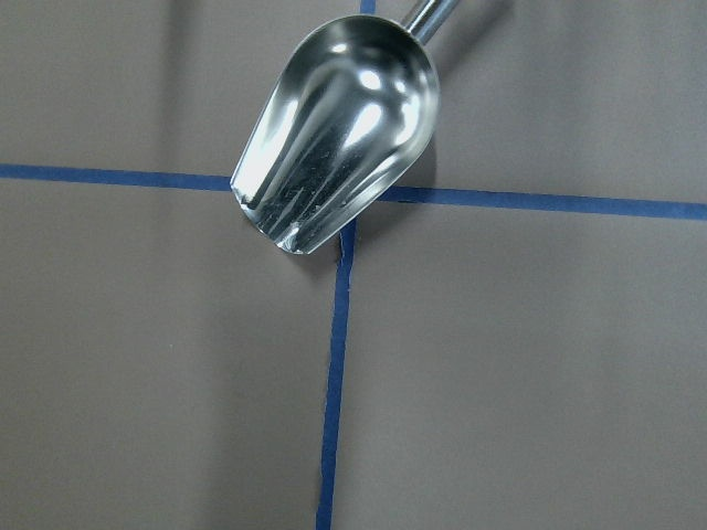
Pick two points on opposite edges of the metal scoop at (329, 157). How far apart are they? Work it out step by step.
True span ≈ 14.9 cm
Opposite edges: (283, 250), (396, 24)
Apparent span = √((396 − 283)² + (250 − 24)²) = 253 px
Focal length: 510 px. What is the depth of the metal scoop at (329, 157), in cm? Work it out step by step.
Depth = focal length × true span / apparent span = 510 × 14.9 / 253 = 30.0 cm
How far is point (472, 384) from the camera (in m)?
0.320
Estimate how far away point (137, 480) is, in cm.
34.1
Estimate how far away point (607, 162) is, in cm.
31.7
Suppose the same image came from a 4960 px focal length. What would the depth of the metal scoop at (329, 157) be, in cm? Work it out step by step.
Depth = focal length × true span / apparent span = 4960 × 14.9 / 253 = 292.1 cm
